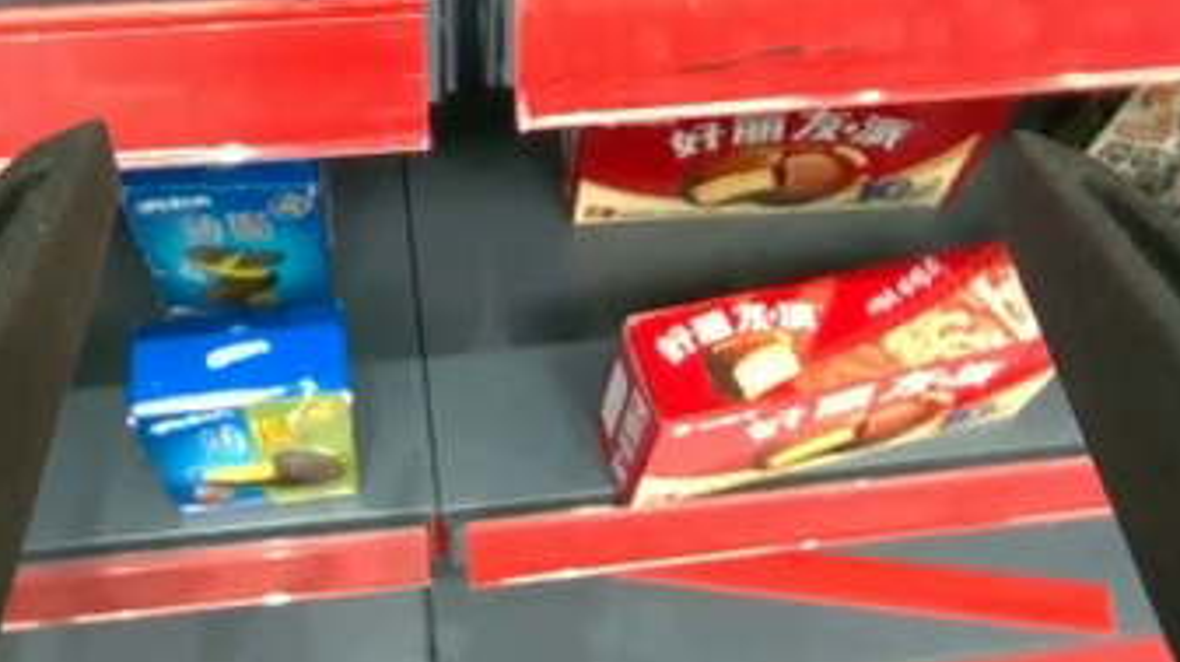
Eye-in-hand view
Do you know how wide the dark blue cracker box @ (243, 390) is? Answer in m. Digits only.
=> 0.102
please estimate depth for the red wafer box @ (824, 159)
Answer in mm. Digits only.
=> 717
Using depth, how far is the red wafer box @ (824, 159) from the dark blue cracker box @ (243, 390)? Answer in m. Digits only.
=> 0.392
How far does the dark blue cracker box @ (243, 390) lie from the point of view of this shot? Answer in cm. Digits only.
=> 53.2
